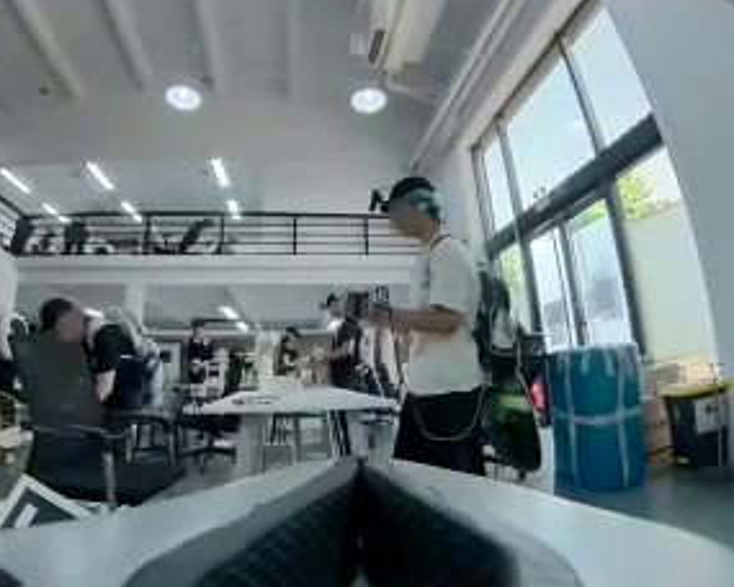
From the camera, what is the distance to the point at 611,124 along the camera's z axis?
300.9 cm

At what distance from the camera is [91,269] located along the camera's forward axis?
5697 millimetres

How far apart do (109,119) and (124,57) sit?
3.825 feet

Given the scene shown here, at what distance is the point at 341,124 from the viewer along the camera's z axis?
6.43 m

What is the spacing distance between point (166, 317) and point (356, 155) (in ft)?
15.49

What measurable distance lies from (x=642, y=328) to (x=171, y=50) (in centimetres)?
735.9

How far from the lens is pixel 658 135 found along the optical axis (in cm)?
248.6

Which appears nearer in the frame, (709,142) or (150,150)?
(709,142)

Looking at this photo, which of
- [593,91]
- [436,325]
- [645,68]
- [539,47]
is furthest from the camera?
[539,47]

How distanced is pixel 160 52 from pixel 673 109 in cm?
692.3

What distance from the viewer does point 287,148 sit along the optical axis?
6270 mm

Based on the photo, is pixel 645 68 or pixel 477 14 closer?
pixel 645 68

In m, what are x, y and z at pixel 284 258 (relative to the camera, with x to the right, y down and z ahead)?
(-1.308, -0.548, 6.067)

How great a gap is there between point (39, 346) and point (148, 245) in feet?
18.07

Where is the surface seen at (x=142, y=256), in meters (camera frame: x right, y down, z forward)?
(-3.593, -0.573, 5.726)

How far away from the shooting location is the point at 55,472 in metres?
1.09

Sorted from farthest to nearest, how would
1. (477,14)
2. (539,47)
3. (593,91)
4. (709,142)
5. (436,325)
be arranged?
(477,14), (539,47), (593,91), (709,142), (436,325)

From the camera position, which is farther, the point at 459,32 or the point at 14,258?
the point at 14,258

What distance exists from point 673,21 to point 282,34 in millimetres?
5045

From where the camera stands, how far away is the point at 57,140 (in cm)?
567.9

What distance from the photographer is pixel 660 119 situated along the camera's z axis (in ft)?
7.46

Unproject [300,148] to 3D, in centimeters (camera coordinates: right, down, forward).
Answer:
(-114.6, -247.4, 630.4)

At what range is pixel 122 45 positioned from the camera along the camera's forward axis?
16.201 feet
